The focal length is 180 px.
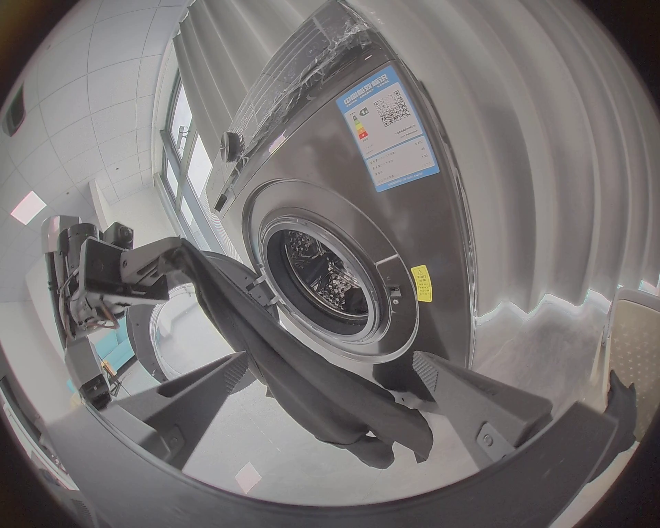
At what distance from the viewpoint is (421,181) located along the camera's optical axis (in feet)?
0.483

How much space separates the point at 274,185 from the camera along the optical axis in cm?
27.4

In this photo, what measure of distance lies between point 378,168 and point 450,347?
0.874 feet

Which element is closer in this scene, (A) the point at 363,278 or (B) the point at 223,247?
(A) the point at 363,278

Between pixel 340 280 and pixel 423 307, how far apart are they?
46.7cm

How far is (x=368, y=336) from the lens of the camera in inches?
13.56

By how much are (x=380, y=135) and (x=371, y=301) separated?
9.15 inches

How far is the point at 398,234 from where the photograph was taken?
0.192m

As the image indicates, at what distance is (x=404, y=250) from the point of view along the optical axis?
0.199 metres

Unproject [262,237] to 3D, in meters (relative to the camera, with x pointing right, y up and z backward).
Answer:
(-0.155, 0.062, -0.388)

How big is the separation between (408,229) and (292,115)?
0.643ft

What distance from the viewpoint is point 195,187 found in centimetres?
201.6

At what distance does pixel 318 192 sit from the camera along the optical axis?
23.1cm

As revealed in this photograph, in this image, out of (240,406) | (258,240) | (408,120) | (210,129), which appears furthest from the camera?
(210,129)

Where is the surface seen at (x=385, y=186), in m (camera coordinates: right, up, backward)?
(0.056, 0.080, -0.170)

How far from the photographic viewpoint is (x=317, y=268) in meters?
0.676

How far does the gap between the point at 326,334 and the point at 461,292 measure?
14.53 inches

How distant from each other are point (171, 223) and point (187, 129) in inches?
84.47

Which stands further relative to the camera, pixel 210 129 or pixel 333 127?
pixel 210 129

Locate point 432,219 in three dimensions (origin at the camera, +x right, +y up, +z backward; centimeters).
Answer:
(10.0, 4.4, -16.0)

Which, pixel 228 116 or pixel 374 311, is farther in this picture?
pixel 228 116

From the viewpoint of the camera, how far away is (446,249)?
0.545 ft

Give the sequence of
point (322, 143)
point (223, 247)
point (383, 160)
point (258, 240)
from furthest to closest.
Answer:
1. point (223, 247)
2. point (258, 240)
3. point (322, 143)
4. point (383, 160)
